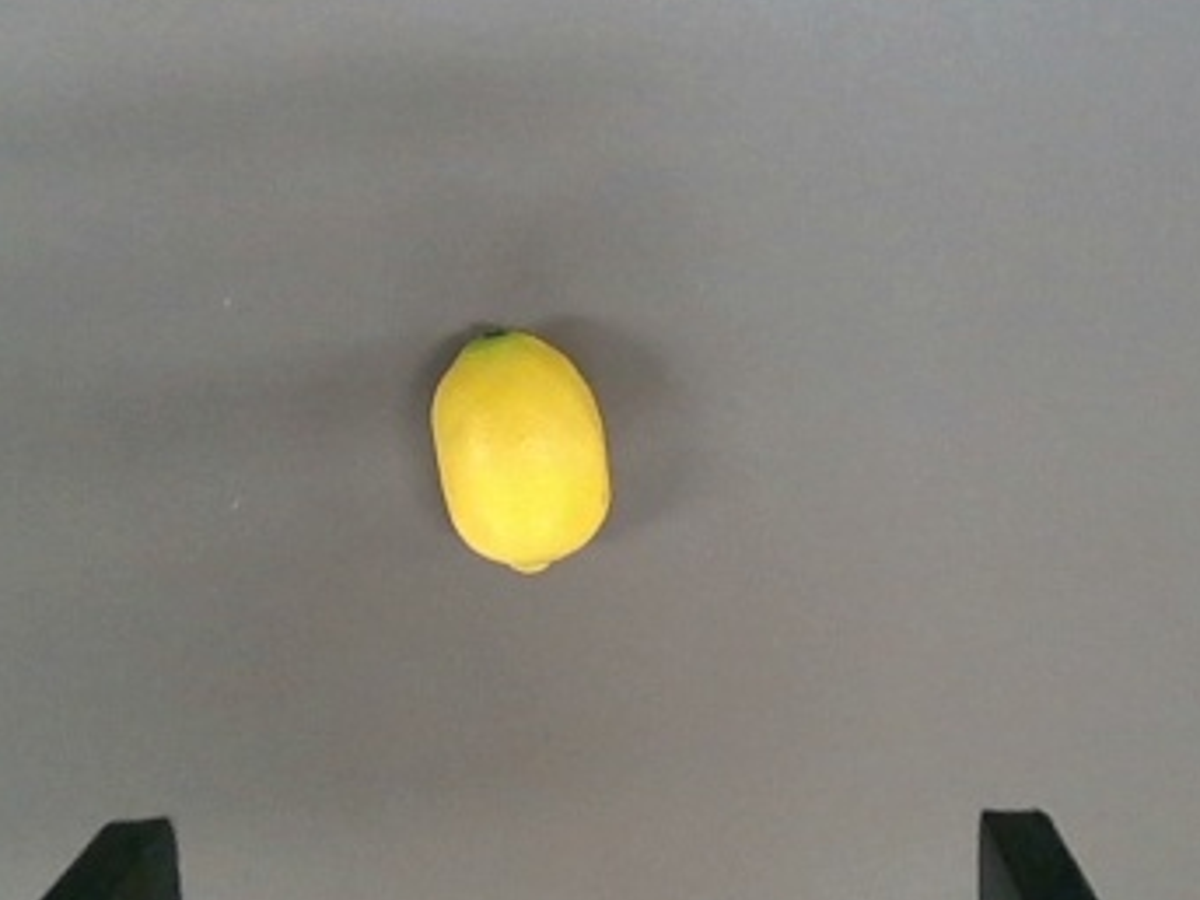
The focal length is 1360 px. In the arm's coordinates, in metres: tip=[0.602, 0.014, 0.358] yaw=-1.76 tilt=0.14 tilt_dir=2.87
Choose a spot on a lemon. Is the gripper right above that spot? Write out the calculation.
Lemon: at (516, 425)
Going straight down, the gripper lands at: (642, 258)
Gap right in the image ≈ -0.044 m
Gap up in the image ≈ -0.048 m
Image right, in the arm's axes = (cos(yaw), sin(yaw)) = (cos(-1.76), sin(-1.76)) = (-0.188, -0.982)
Image up, in the arm's axes = (-sin(yaw), cos(yaw)) = (0.982, -0.188)
Move = gap right * image right + gap up * image up = -0.044 * (-0.188, -0.982) + (-0.048) * (0.982, -0.188) = (-0.039, 0.052) m
Goal = tip + move = (0.602, 0.014) + (-0.039, 0.052) = (0.563, 0.066) m
Distance to move = sqrt((-0.039)^2 + 0.052^2) = 0.065 m
Lined up (within 0.02 m)? 0.065 >= 0.02, so no
